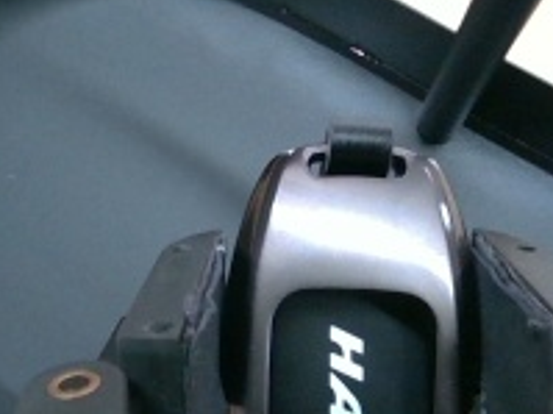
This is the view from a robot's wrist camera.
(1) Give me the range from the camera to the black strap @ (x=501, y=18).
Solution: 11 centimetres
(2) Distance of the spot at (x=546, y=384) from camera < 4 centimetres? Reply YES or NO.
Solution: NO
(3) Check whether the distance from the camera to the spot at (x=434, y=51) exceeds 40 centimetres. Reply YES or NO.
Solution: NO
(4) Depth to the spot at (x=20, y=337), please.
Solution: 17 centimetres
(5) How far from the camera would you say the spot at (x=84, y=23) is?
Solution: 19 centimetres
